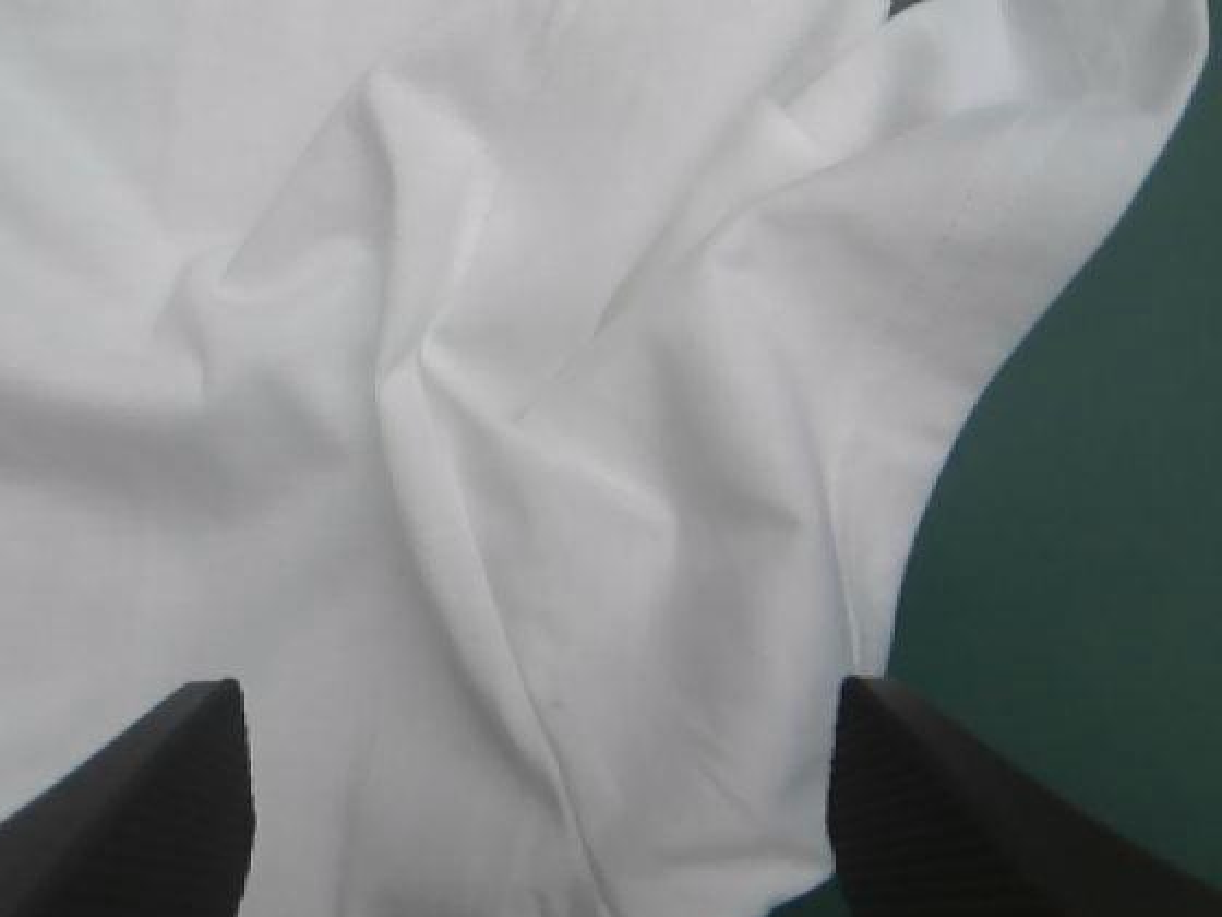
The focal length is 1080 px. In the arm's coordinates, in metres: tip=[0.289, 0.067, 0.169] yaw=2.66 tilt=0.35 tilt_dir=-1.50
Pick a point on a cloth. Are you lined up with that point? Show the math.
Cloth: pixel (472, 376)
Where the gripper would land: (605, 625)
Offset right in the picture: about -0.029 m
Offset up in the picture: about 0.045 m
Picture right, in the arm's axes = (cos(yaw), sin(yaw)) = (cos(2.66), sin(2.66)) = (-0.886, 0.463)
Picture up, in the arm's axes = (-sin(yaw), cos(yaw)) = (-0.463, -0.886)
Move = offset right * picture right + offset up * picture up = -0.029 * (-0.886, 0.463) + 0.045 * (-0.463, -0.886) = (0.005, -0.053) m
Goal = tip + move = (0.289, 0.067) + (0.005, -0.053) = (0.294, 0.014) m
Distance to move = sqrt(0.005^2 + (-0.053)^2) = 0.053 m
Lined up (within 0.02 m)? 0.053 >= 0.02, so no
